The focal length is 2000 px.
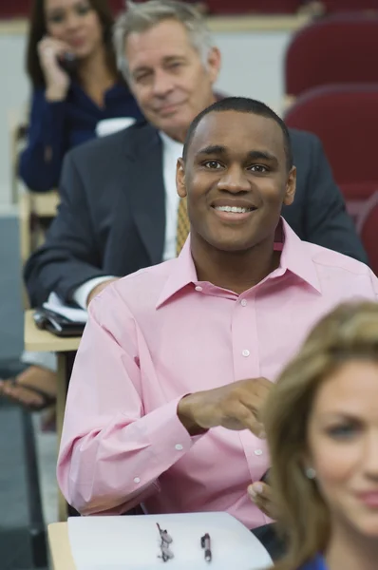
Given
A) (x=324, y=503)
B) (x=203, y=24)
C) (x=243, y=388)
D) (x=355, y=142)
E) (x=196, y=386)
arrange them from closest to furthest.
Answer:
(x=324, y=503), (x=243, y=388), (x=196, y=386), (x=203, y=24), (x=355, y=142)

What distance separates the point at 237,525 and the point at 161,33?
2.38 m

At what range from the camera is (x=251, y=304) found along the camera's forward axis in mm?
3017

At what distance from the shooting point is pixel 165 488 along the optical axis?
299 centimetres

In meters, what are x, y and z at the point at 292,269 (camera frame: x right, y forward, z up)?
(0.16, 3.02, 0.02)

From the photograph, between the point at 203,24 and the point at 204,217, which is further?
the point at 203,24

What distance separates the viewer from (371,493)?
64.2 inches

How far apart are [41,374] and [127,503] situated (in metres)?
2.71

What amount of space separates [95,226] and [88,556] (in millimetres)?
2196

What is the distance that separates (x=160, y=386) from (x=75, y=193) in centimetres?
165

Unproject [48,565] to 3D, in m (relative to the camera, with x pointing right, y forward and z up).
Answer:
(-0.32, 4.59, -0.65)

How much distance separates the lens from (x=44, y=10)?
745 centimetres

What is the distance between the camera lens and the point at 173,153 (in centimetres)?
474

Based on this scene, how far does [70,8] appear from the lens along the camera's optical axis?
287 inches

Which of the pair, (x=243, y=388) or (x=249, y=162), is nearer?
(x=243, y=388)

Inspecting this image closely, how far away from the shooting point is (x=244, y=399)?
96.8 inches

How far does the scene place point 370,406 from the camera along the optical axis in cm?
163

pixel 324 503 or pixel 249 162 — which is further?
pixel 249 162

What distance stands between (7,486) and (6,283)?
291 cm

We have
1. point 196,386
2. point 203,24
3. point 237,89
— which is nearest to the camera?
point 196,386

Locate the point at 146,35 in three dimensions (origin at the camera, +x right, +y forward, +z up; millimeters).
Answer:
(-101, 4759, 594)

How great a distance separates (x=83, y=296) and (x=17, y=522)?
3.73ft

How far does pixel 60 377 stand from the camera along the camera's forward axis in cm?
440
